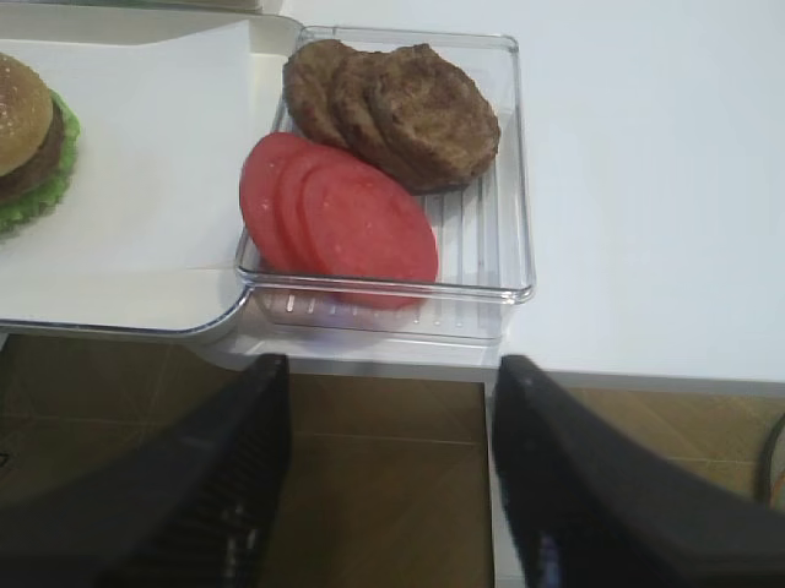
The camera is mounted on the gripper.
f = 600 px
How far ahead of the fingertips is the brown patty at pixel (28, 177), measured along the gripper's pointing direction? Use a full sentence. Along the tool axis, the brown patty at pixel (28, 177) sits beyond the tool tip by 20.8cm.
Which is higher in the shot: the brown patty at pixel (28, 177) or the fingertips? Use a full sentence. The brown patty at pixel (28, 177) is higher in the shot.
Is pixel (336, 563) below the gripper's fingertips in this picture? Yes.
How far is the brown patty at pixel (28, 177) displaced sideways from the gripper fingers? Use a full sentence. Relative to the jaws, the side-to-side position of the brown patty at pixel (28, 177) is 18.9cm to the left.
